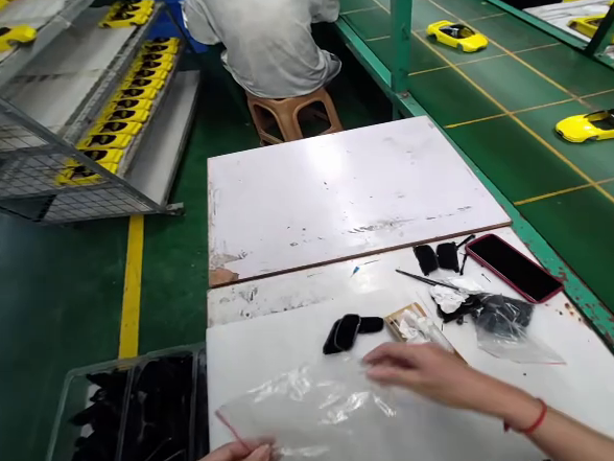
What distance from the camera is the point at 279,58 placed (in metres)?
1.23

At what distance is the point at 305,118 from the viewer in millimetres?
1823

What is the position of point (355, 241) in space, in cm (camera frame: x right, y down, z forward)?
(10.1, 2.8, 64.6)

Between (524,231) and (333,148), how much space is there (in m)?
0.51

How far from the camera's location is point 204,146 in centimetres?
200.6

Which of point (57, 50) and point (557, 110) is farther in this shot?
point (57, 50)

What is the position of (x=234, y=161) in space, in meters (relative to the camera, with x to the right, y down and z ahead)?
(-0.176, -0.231, 0.839)

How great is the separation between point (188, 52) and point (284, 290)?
2.53 m

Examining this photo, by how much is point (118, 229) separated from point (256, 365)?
62.28 inches

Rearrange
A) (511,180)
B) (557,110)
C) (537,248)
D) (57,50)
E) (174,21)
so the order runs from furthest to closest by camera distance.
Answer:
(174,21), (57,50), (557,110), (511,180), (537,248)

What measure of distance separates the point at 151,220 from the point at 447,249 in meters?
1.67

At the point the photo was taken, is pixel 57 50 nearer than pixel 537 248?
No

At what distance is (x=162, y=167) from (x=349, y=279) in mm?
1596

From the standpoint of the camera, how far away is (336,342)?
20.85 inches

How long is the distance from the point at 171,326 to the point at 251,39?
1.48 meters

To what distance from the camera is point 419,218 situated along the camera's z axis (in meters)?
0.64

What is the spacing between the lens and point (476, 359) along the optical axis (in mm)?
468

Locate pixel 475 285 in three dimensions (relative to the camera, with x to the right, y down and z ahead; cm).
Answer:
(27.6, 11.9, 50.1)

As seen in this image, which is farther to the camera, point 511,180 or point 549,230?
point 511,180

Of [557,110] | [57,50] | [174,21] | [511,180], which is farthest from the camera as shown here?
[174,21]

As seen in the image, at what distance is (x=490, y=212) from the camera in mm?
612

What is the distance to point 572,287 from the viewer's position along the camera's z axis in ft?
1.69

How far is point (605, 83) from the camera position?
0.79 m
